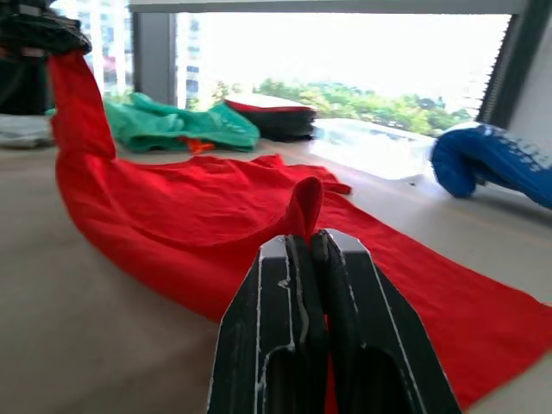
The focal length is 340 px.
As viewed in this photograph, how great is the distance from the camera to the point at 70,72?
30.8 centimetres

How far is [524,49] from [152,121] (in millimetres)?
676

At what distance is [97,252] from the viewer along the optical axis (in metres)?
0.262

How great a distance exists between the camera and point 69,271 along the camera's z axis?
24.1cm

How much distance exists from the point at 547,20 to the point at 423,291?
0.591m

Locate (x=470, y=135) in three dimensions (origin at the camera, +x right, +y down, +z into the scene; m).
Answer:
(0.269, -0.097, 0.457)

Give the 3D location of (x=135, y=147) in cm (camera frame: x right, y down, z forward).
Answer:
(-23.4, -10.0, 56.3)

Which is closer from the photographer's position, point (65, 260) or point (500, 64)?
point (65, 260)

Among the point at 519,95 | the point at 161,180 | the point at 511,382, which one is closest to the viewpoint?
the point at 511,382

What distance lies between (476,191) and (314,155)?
0.286 metres

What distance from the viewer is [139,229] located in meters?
0.276

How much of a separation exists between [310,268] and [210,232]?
23.3 cm

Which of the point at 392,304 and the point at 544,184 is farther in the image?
the point at 544,184

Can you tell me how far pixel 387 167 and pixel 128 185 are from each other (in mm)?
437

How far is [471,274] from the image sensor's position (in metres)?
0.290

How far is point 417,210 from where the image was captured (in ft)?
1.474

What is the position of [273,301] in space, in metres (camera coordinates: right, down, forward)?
(0.000, 0.018, 0.064)

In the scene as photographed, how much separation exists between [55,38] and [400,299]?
1.184 ft

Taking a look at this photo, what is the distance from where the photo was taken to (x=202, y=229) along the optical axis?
0.988ft

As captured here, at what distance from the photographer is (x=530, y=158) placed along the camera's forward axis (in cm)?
42.0

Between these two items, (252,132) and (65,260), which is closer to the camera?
(65,260)

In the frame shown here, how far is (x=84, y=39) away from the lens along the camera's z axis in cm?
29.8

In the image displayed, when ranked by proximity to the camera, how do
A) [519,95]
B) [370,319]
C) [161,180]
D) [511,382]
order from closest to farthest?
[370,319], [511,382], [161,180], [519,95]
